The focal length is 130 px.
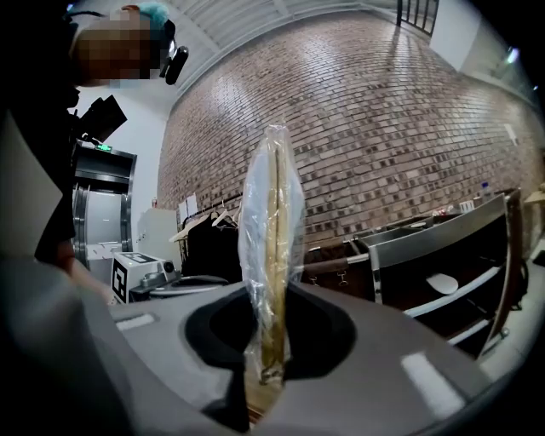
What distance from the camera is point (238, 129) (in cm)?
122.3

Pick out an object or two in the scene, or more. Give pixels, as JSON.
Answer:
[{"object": "white dish", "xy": [442, 283]}]

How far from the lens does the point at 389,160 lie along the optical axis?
67.2 cm

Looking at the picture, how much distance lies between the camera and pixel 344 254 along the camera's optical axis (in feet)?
2.468

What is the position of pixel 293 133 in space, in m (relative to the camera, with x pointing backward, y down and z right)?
(-0.968, -0.708, 0.162)

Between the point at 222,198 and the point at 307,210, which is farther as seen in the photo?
the point at 222,198

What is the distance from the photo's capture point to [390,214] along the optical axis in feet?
2.214

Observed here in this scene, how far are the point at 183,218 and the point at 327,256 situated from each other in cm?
178.3

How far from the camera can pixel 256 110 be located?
1.144 metres

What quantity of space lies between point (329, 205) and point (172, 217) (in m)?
1.974

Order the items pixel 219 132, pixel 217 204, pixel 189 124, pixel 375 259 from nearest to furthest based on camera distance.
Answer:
pixel 375 259
pixel 217 204
pixel 219 132
pixel 189 124

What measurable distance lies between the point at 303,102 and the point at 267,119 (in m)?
0.374

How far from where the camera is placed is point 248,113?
1188mm

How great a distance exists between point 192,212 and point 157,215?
0.534 metres

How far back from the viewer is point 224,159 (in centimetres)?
127.7

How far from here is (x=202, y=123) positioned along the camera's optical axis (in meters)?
1.556

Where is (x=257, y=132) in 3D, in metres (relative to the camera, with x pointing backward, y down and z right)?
(-1.118, -0.827, -0.160)

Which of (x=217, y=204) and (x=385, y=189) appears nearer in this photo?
(x=385, y=189)
